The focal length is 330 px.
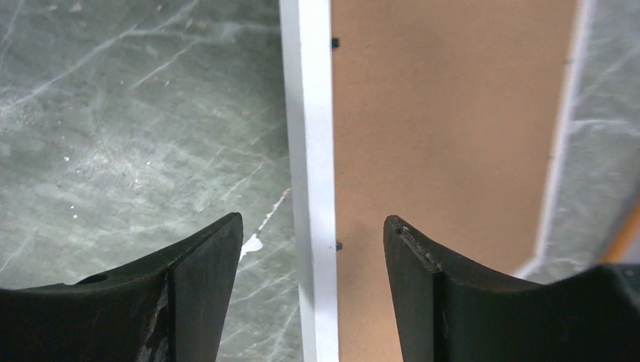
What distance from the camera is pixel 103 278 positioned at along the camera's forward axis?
76 millimetres

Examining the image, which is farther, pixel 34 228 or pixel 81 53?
pixel 34 228

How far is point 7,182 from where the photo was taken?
227mm

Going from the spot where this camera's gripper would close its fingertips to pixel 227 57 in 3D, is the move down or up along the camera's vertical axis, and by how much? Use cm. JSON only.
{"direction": "up", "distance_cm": 11.0}

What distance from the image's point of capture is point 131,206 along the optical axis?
25.5cm

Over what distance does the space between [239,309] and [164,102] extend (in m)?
0.20

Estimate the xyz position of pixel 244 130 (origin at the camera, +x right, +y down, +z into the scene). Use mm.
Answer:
(-66, -40, 263)

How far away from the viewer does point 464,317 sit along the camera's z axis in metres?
0.06

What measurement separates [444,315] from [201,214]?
239mm

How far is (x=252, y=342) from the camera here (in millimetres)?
323

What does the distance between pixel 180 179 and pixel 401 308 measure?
0.21m

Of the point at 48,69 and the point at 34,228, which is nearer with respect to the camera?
the point at 48,69

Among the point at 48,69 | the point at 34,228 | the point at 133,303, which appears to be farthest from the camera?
the point at 34,228

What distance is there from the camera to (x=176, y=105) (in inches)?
9.61

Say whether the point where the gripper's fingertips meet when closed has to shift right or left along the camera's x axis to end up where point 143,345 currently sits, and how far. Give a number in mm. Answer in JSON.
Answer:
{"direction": "left", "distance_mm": 33}

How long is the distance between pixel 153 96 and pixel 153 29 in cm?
4.6

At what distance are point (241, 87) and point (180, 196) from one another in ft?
0.33

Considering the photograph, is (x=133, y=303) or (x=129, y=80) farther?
(x=129, y=80)

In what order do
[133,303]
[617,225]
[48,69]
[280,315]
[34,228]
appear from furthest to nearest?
[617,225] > [280,315] > [34,228] > [48,69] > [133,303]

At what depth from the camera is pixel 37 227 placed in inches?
9.44

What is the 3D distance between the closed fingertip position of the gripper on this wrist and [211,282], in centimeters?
5.5

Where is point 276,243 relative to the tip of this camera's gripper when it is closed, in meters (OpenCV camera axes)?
(-0.039, 0.040, 0.151)

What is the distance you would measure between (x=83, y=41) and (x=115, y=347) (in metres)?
0.23

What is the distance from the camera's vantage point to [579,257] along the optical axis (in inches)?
17.24

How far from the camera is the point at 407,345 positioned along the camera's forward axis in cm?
10.6

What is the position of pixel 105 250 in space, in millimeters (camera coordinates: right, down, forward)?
(-176, 57, 258)

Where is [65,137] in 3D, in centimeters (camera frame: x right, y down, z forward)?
(-18.4, -3.0, 22.9)
